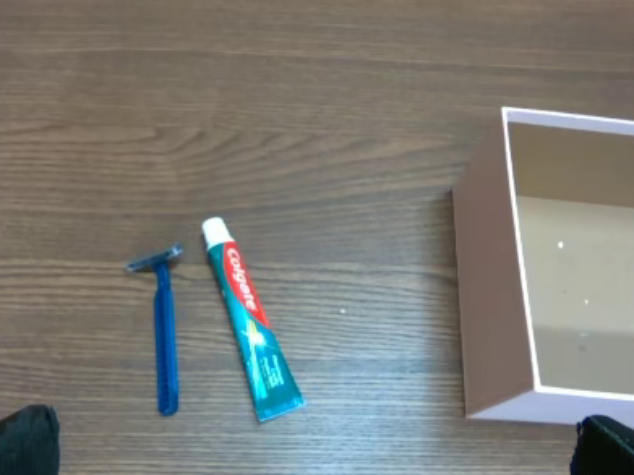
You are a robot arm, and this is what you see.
Input: Can you tell me which is farther away, pixel (17, 143) or pixel (522, 297)?
1) pixel (522, 297)
2) pixel (17, 143)
Output: 2
Input: Can you tell me which is farther away, pixel (548, 414) or pixel (132, 227)?
1) pixel (132, 227)
2) pixel (548, 414)
Output: 1
Input: Can you tell me which is farther away, pixel (73, 162) or pixel (145, 409)?
1) pixel (145, 409)
2) pixel (73, 162)
Output: 2
Input: Could you check if pixel (292, 101) is closer to the camera than 30 centimetres?
1) Yes
2) No
Output: 2
